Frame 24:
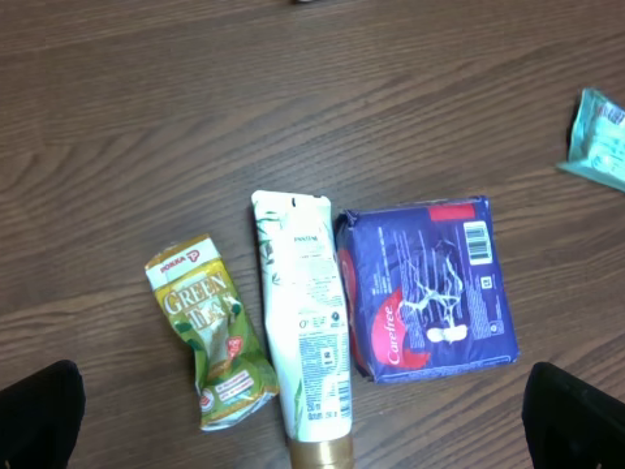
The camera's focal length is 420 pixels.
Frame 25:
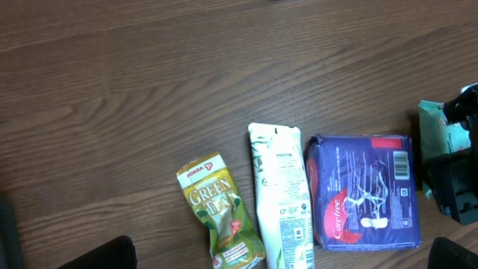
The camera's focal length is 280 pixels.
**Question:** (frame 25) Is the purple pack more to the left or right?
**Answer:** right

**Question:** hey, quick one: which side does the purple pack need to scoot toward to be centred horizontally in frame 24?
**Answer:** left

